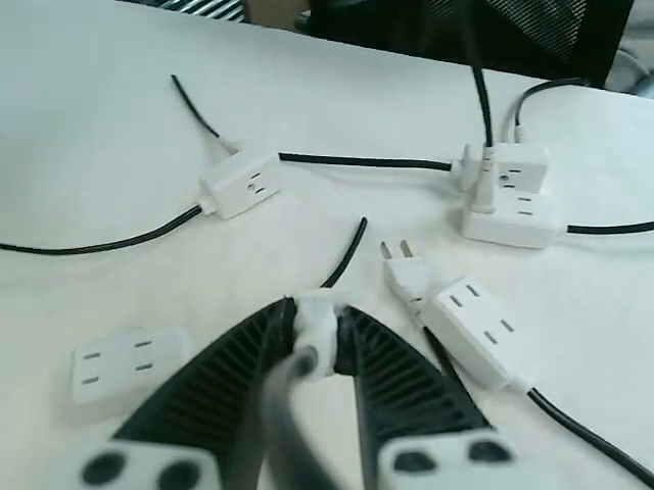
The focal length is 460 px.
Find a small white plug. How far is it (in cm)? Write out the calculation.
Location: (246, 179)
Opposite edges: (200, 205), (278, 159)
Span in the image = sqrt((278 - 200)^2 + (205 - 159)^2) = 91 px
Real span ≈ 5.4 cm
Distance from the camera = focal length * real span / span in the image = 460 * 5.4 / 91 = 27.3 cm
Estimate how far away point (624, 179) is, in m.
0.307
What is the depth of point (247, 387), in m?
0.096
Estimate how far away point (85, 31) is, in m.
0.467
